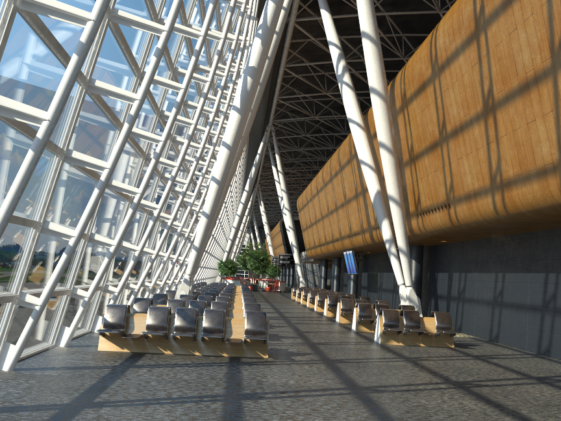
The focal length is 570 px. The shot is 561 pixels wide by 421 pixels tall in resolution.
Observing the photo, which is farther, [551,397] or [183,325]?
[183,325]

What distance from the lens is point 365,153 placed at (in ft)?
69.8

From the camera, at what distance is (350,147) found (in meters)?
25.4

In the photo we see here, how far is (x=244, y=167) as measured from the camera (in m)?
52.4

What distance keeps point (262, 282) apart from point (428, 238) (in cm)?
3358

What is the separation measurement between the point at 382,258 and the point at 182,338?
2025cm

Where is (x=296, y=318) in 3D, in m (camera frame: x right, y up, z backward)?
(0.60, -4.04, -21.16)

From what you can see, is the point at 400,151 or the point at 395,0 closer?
the point at 400,151

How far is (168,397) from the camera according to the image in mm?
7017

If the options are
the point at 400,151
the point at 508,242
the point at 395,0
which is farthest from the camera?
the point at 395,0

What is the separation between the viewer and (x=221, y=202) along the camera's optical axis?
66.7ft

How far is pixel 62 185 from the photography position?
9.03m

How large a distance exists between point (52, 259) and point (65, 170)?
1.63 m

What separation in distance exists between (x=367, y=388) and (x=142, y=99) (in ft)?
17.9

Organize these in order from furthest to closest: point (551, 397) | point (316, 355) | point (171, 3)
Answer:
point (171, 3) → point (316, 355) → point (551, 397)

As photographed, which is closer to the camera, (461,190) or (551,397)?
(551,397)

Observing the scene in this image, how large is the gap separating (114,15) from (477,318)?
13752 millimetres

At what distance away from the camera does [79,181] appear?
9.82 metres

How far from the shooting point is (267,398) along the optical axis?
7.26 meters

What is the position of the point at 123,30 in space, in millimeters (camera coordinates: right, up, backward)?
(-2651, 3014, -9871)

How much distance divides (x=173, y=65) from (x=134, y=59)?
136 inches

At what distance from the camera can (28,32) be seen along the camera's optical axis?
6.59 metres

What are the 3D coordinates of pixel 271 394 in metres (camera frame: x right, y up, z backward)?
(-0.13, -2.47, -7.51)
